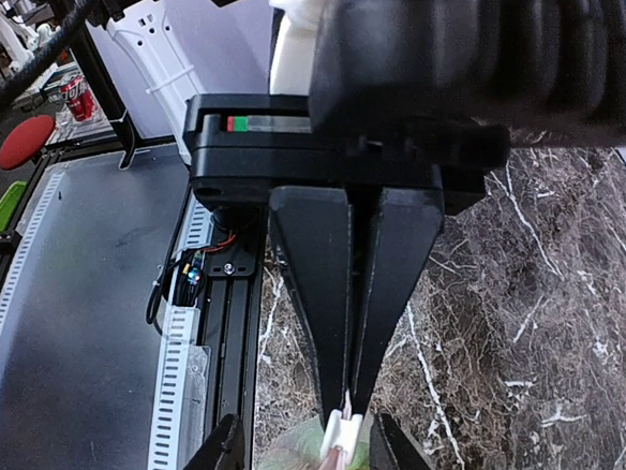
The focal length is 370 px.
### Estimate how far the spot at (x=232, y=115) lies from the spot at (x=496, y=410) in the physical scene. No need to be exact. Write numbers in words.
Forty-two centimetres.

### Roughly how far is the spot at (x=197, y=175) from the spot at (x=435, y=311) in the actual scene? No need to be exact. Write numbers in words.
Forty centimetres.

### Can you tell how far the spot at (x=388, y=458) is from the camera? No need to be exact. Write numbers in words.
Seven centimetres.

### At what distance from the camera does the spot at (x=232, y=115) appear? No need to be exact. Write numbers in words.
Ten centimetres.

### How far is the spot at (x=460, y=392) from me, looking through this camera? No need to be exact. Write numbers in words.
Thirty-seven centimetres.

